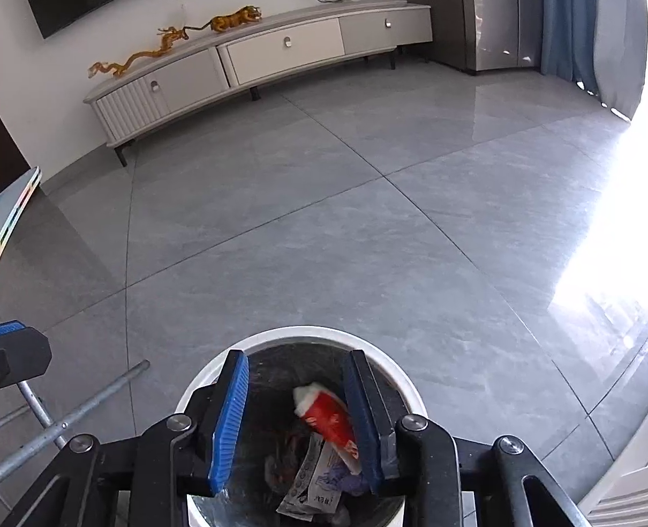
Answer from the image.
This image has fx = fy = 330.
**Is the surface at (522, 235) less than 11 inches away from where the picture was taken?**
Nope

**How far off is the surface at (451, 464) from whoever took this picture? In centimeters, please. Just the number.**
6.2

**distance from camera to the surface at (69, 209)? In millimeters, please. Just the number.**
1200

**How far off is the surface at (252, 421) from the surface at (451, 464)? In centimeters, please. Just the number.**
36.5

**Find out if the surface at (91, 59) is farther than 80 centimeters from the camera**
Yep

